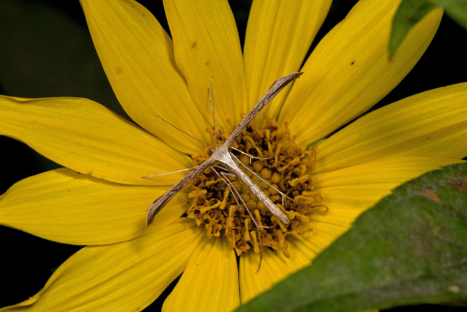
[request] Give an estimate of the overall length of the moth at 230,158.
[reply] ~2.4 cm
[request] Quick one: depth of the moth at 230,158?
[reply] ~8.3 cm
